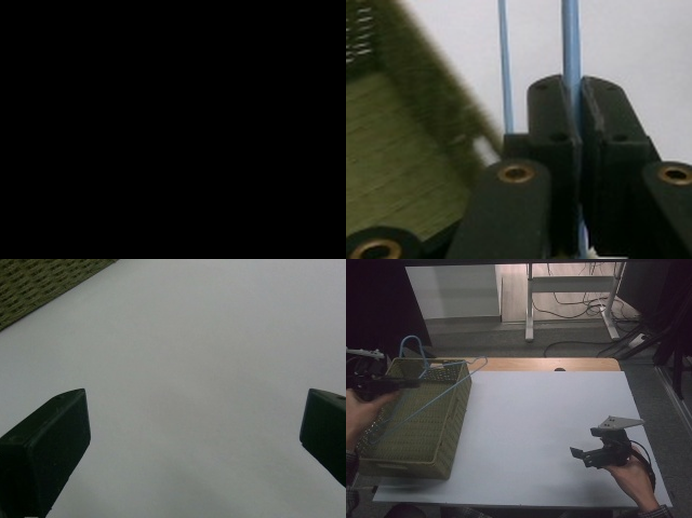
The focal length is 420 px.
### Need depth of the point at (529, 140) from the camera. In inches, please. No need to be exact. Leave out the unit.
4

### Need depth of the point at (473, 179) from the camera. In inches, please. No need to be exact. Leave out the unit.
13

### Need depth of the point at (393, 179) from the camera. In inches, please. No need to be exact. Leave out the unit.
13

